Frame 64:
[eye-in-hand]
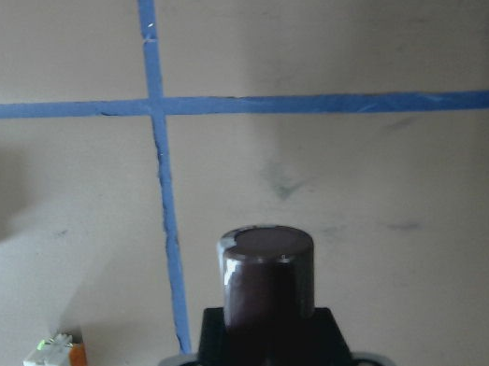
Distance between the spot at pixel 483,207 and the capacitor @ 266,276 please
Roughly 0.184 m

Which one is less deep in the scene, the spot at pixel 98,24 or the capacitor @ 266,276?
The capacitor @ 266,276

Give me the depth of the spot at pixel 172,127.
Roughly 0.272 m

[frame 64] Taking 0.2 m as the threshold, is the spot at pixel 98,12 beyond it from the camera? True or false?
True

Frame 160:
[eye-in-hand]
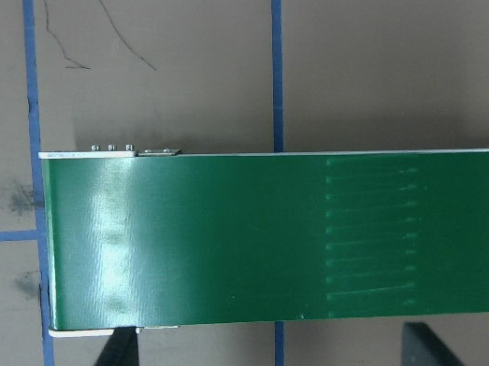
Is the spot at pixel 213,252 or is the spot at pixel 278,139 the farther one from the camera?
The spot at pixel 278,139

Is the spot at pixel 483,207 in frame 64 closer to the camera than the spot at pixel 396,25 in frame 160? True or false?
True

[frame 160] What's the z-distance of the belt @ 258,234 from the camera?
Roughly 0.381 m

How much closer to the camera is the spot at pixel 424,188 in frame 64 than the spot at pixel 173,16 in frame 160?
0.168 m

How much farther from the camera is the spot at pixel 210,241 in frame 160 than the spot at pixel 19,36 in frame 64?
0.106 m

